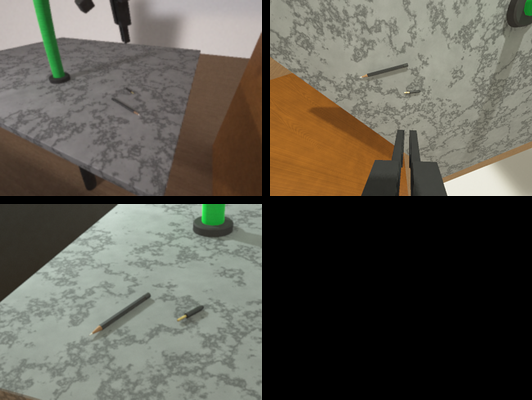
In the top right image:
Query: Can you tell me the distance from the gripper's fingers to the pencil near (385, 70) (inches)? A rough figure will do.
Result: 8 in away.
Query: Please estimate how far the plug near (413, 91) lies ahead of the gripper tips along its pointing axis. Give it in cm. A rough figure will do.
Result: About 20 cm along the axis.
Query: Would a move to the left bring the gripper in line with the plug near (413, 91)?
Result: No
